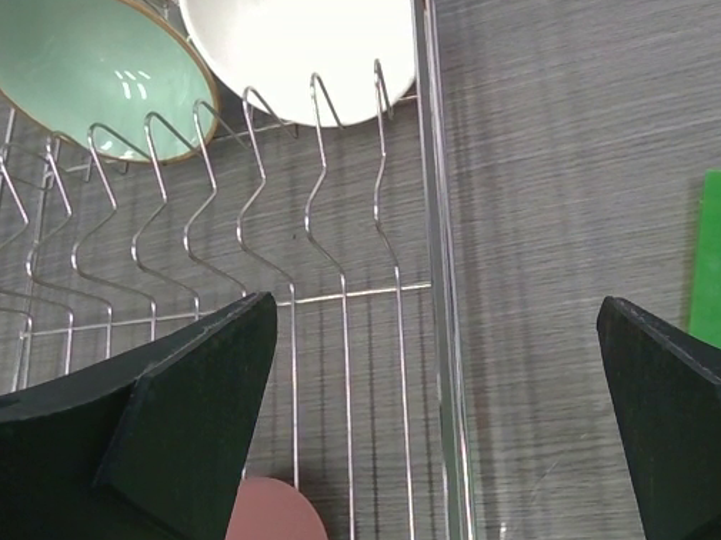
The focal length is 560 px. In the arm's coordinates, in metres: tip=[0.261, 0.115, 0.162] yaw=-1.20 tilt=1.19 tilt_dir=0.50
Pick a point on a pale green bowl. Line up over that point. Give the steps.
Pale green bowl: at (89, 47)
Where the gripper would land: (527, 361)
Gap right in the image: about -0.213 m
Gap up in the image: about 0.160 m
Image right, in the arm's axes = (cos(yaw), sin(yaw)) = (cos(-1.20), sin(-1.20)) = (0.362, -0.932)
Image up, in the arm's axes = (-sin(yaw), cos(yaw)) = (0.932, 0.362)
Move = gap right * image right + gap up * image up = -0.213 * (0.362, -0.932) + 0.160 * (0.932, 0.362) = (0.072, 0.256) m
New position = tip + move = (0.261, 0.115) + (0.072, 0.256) = (0.333, 0.371) m
Length of the move = sqrt(0.072^2 + 0.256^2) = 0.266 m
Lined up to begin with (within 0.02 m)? 0.266 >= 0.02, so no
